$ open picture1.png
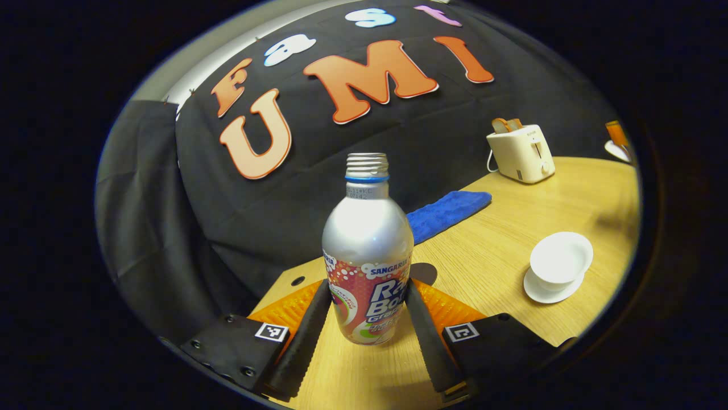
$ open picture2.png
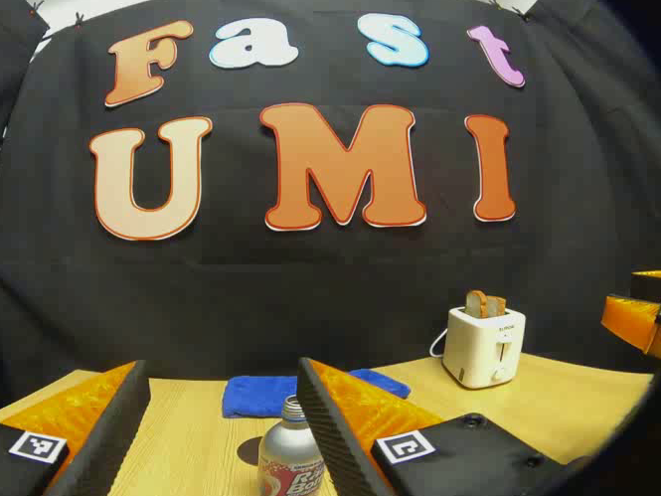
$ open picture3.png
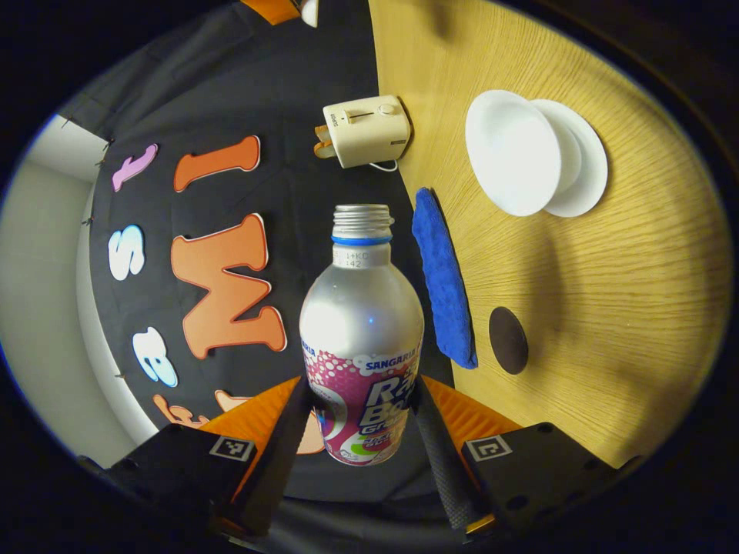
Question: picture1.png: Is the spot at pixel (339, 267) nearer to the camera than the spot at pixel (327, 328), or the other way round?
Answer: The spot at pixel (339, 267).

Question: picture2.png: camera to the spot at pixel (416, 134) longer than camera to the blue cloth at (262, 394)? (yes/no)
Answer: Yes.

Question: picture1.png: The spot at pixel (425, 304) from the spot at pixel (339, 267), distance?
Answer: 6.2 centimetres.

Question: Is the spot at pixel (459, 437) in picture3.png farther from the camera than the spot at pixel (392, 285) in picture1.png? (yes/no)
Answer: No.

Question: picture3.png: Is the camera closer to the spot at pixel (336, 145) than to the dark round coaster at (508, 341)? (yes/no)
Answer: No.

